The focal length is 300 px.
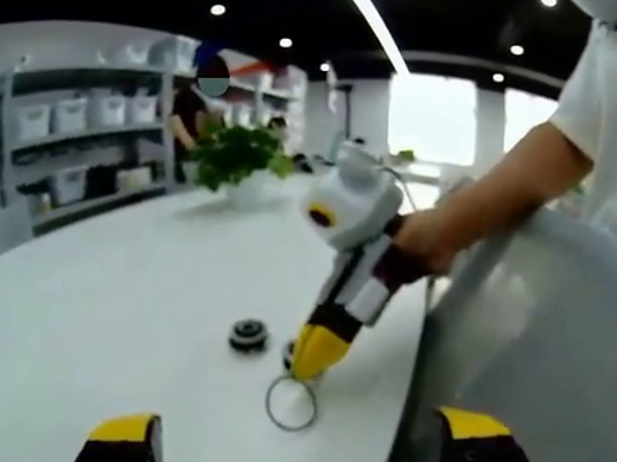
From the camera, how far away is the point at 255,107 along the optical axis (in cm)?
357.9

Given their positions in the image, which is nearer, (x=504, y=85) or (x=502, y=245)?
(x=502, y=245)

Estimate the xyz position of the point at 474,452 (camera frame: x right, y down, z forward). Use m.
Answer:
(0.055, 0.066, 0.063)

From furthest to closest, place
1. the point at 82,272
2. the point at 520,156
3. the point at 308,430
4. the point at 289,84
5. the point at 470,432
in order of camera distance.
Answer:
the point at 289,84 → the point at 82,272 → the point at 520,156 → the point at 308,430 → the point at 470,432

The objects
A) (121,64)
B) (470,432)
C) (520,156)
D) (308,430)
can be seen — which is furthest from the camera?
(121,64)

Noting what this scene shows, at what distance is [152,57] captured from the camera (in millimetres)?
2173

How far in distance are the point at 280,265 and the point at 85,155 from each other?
261.3 cm

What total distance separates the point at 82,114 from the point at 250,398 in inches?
90.61

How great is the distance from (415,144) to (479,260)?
515.2 cm

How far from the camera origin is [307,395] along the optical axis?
0.225 meters

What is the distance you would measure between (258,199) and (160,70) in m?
2.014

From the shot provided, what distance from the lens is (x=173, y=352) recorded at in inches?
10.58

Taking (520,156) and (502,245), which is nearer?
(520,156)

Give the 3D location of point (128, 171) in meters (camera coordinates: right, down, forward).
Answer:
(-1.521, -0.569, 2.190)

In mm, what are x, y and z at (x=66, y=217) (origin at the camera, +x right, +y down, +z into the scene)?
(-2043, -211, 1910)

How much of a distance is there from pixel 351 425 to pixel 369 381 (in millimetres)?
55

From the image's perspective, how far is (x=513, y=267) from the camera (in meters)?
0.244

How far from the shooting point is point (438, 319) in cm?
33.7

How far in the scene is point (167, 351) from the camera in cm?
27.0

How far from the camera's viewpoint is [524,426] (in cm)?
12.2

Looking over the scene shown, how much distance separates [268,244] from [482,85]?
547.4cm

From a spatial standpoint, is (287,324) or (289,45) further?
(289,45)

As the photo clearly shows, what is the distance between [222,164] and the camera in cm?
87.7
